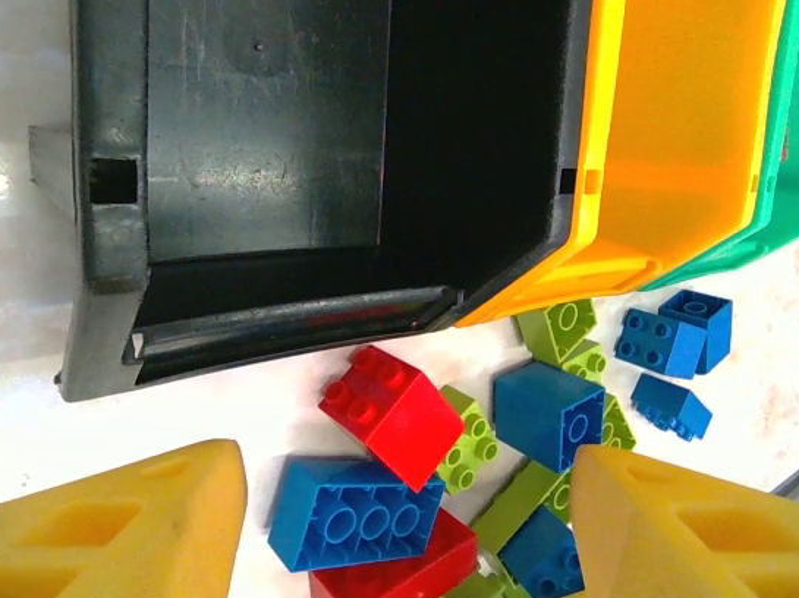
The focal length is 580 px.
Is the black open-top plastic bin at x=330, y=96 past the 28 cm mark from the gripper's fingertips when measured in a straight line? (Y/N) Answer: N
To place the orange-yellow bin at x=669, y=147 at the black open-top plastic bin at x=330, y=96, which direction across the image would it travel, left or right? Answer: left
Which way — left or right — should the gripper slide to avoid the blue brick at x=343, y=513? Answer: right
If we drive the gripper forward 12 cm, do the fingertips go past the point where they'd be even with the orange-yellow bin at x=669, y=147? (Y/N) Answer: N
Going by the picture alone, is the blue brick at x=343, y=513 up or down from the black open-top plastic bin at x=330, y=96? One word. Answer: down
